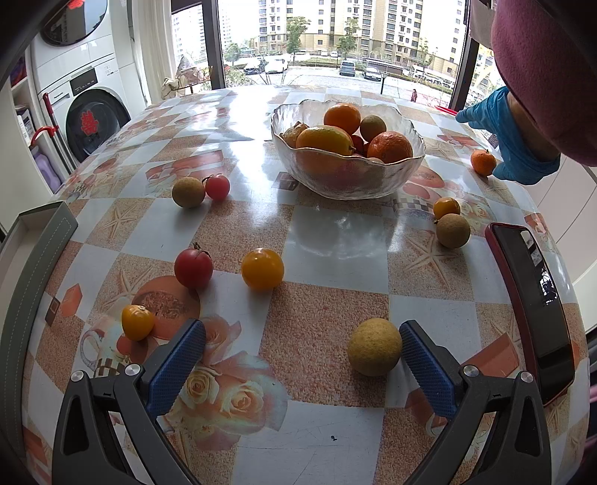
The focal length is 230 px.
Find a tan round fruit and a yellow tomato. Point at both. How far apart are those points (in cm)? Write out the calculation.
Tan round fruit: at (376, 342), depth ~ 8.9 cm
Yellow tomato: at (262, 266), depth ~ 11.6 cm
Offset across the image ~ 6.0 cm
Depth offset = 11.6 - 8.9 = 2.7 cm
Distance = sqrt(offset across the image**2 + depth offset**2) = sqrt(6.0**2 + 2.7**2) = 6.6 cm
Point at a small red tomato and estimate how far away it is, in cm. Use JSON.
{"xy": [193, 265], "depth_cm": 11.6}
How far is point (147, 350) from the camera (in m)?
0.10
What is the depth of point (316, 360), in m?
0.10
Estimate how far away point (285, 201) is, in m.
0.17
